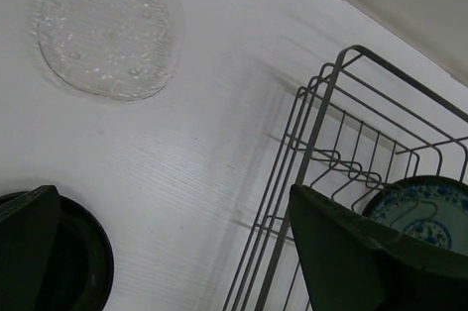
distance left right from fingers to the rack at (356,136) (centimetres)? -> Right 23.1 centimetres.
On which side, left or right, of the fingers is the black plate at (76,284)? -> Left.
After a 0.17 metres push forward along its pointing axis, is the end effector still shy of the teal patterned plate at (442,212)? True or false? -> False.
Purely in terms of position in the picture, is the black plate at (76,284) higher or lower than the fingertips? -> Lower.
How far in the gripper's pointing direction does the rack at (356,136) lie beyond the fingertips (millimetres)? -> 254 millimetres.
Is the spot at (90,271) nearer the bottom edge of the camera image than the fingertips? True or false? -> True.
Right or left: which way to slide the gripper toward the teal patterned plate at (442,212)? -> Right.
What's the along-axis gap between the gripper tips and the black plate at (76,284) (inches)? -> 2.0 inches.
